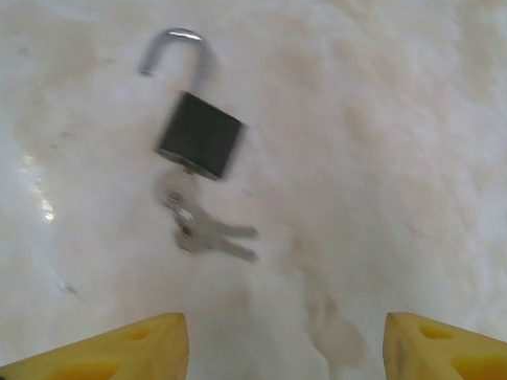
**Question:** vertical offset of the marble from the tool axis in the gripper's own frame, in centimeters? Count down as positive.
**Answer:** -1.9

**Question:** What advance is still needed to bring the fingertips level with the marble, in centimeters?
**Answer:** 19.4

**Question:** The gripper needs to line up with the dark padlock; what side-to-side move does that take, in centimeters? Use signs: + is left.
**Answer:** 3.6

**Question:** If the end effector travels 5 cm straight along where it's pointed, does it stop short of the dark padlock? Write 1 for yes and 0 for no.
**Answer:** 1

**Question:** In the photo, does the marble appear to the left of the hand? Write 1 for yes and 0 for no.
**Answer:** 0

**Question:** wrist cam says up or down from the gripper's centerline for the dark padlock?
**Answer:** up

